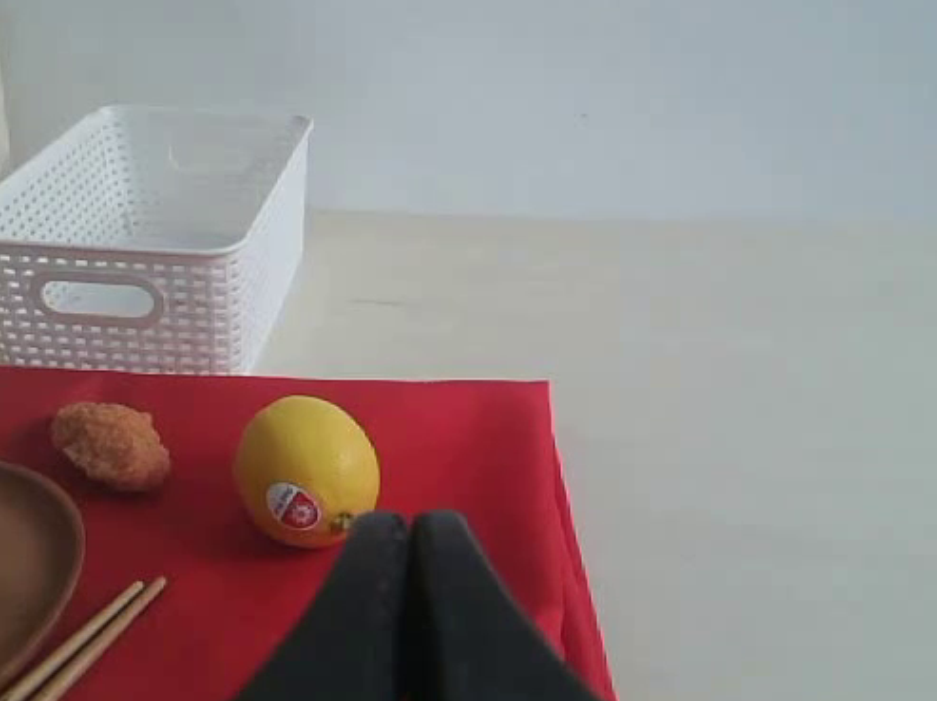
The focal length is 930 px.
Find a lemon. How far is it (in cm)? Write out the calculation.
Location: (305, 472)
Edge pixels: (248, 512), (362, 427)
Span in pixels = √((362 - 248)² + (512 - 427)²) = 142 px
Actual span ≈ 5.7 cm
Depth = focal length × actual span / span in pixels = 930 × 5.7 / 142 = 37.3 cm
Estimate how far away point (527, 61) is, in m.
0.639
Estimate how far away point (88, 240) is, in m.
0.600
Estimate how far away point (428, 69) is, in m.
0.647
